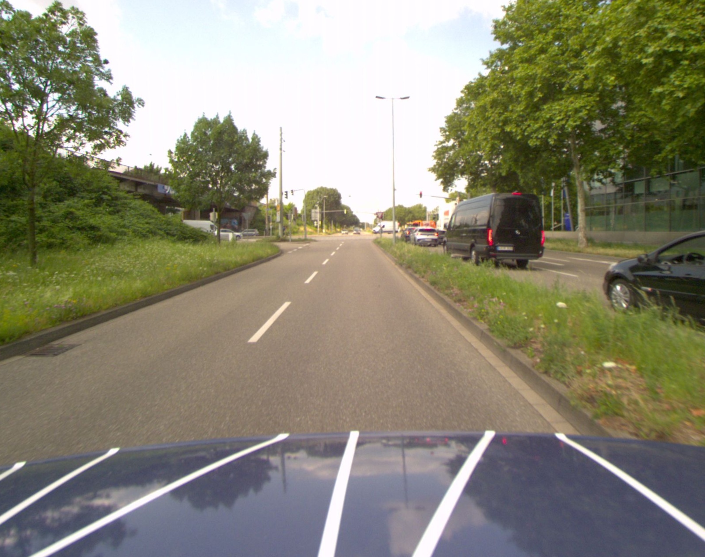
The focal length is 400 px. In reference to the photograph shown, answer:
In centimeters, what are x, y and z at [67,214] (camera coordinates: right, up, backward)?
(-1182, 269, -1655)

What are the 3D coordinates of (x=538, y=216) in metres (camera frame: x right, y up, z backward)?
(5.11, 1.71, -10.75)

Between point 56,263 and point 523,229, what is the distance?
46.2 feet

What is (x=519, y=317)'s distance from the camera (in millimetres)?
5802

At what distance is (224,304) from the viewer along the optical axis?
30.7ft

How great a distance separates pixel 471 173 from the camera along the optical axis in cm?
4080

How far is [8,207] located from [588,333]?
18712mm

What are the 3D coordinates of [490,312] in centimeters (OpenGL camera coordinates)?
(221, -52, -649)

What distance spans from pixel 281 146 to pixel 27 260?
36.2m

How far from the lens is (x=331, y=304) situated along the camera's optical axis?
8.93 m

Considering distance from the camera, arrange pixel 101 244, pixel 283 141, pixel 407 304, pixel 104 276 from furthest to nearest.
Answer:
1. pixel 283 141
2. pixel 101 244
3. pixel 104 276
4. pixel 407 304

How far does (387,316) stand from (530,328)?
330 centimetres

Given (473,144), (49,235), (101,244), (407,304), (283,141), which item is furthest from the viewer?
(283,141)

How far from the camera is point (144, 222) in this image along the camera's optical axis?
2217 centimetres

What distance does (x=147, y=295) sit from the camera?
924cm

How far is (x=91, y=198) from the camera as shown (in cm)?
2147

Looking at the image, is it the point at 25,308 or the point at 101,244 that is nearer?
the point at 25,308

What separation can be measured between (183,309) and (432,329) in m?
5.45

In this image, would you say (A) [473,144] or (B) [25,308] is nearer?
(B) [25,308]

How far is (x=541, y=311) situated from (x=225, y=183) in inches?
835

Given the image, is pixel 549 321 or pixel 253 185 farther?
pixel 253 185

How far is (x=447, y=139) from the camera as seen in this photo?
3831cm

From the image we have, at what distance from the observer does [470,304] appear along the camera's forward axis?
7.32m
